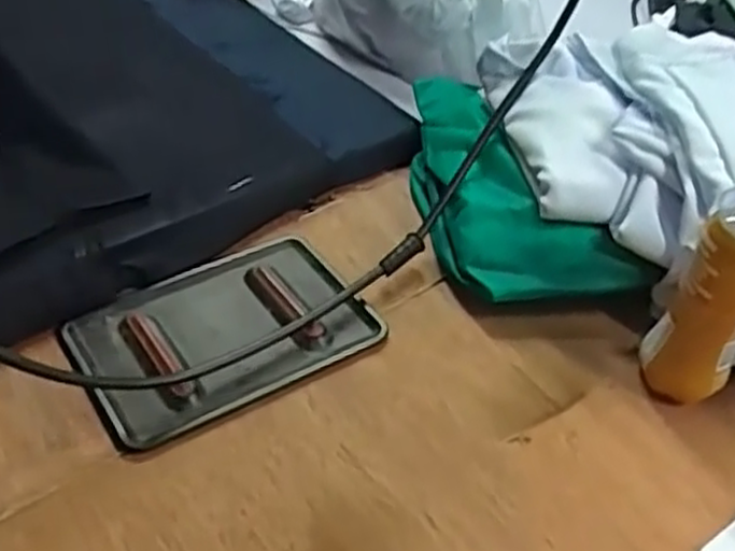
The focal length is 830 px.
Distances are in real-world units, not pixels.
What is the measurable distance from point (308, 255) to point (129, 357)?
0.588ft

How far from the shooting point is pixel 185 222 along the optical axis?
0.686 m

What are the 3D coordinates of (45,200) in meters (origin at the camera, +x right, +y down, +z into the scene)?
(-0.268, -0.062, 0.676)

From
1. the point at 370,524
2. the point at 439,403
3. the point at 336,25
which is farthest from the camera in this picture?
the point at 336,25

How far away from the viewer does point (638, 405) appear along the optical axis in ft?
2.060

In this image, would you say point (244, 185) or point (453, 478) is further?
point (244, 185)

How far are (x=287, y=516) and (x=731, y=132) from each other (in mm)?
436

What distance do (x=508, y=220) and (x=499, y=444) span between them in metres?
0.193

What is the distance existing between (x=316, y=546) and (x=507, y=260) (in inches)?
11.28

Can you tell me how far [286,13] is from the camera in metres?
1.051

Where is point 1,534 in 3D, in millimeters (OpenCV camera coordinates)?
(-223, 158, 494)

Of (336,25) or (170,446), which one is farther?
(336,25)

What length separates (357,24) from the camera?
0.935m

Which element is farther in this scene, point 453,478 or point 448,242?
point 448,242

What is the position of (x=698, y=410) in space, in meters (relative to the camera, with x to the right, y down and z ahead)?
(0.250, 0.102, 0.634)

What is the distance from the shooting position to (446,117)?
80.0 centimetres

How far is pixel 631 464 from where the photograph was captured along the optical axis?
589mm

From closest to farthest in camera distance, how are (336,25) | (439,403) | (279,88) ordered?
1. (439,403)
2. (279,88)
3. (336,25)

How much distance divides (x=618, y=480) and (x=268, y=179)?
0.382 m

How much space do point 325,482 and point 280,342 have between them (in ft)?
0.396

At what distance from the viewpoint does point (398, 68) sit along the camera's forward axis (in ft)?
3.099

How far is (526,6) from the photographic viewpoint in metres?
0.940

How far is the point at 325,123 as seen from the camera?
80.1cm
